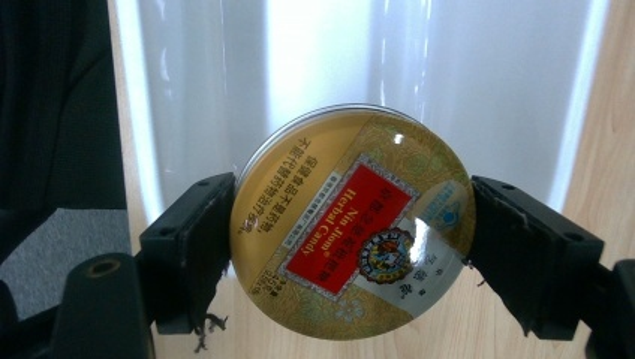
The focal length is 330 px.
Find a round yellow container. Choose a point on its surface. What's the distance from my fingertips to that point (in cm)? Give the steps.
Where the fingertips would meet: pixel (342, 198), depth ≈ 11.2 cm
Round yellow container: pixel (354, 213), depth ≈ 8.4 cm
Ahead = object depth - fingertip depth = 8.4 - 11.2 = -2.8 cm
Right of the fingertips ≈ 0.1 cm
Down from the fingertips ≈ 0.2 cm
Total distance = √(ahead² + right² + down²) = √((-2.8)² + 0.1² + 0.2²) = 2.8 cm
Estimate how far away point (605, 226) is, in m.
0.314
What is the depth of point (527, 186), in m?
0.291
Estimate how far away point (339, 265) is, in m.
0.087
